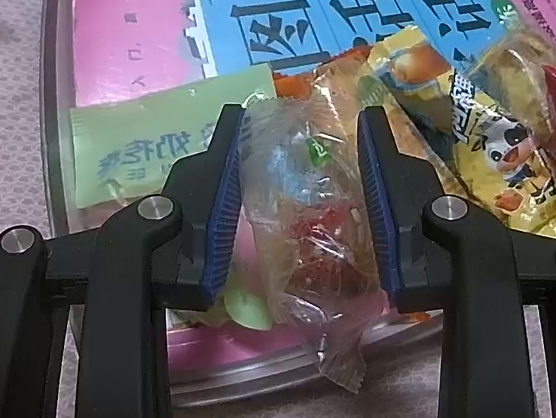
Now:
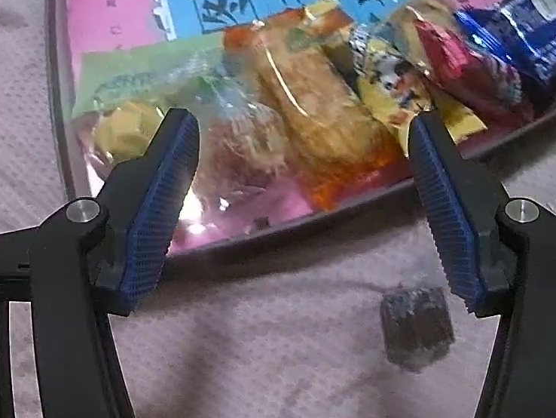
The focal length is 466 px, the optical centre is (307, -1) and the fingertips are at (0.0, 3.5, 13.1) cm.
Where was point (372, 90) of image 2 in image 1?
[474, 161]
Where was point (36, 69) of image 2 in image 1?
[28, 101]
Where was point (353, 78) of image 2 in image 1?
[447, 142]
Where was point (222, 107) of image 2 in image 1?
[278, 176]
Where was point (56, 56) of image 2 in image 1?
[56, 84]
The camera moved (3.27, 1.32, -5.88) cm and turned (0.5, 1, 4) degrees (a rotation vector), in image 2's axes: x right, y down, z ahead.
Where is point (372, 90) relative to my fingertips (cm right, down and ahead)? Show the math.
Match in image 1: (474, 161)
Lens distortion: too large to triangulate
Depth ≈ 21.8 cm
Right of the camera = (x − centre x) × depth ÷ focal length = (372 − 307) × 21.8 ÷ 466 = 3.0 cm
Down from the camera = (y − centre y) × depth ÷ focal length = (90 − (-1)) × 21.8 ÷ 466 = 4.3 cm
Offset = (right, down, depth) − fingertips = (3.0, 4.3, 21.8) − (0.0, 3.5, 13.1) = (3.0, 0.8, 8.7) cm
Would closing now pinch that exact spot? no
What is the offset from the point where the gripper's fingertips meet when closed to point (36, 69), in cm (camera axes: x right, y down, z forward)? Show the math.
Match in image 1: (28, 101)
Lens distortion: too large to triangulate
Depth ≈ 21.6 cm
Right of the camera ≈ -14.4 cm
Down from the camera ≈ 3.7 cm
Offset = (right, down, depth) − fingertips = (-14.4, 3.7, 21.6) − (0.0, 3.5, 13.1) = (-14.4, 0.2, 8.5) cm
Would closing now pinch that exact spot? no
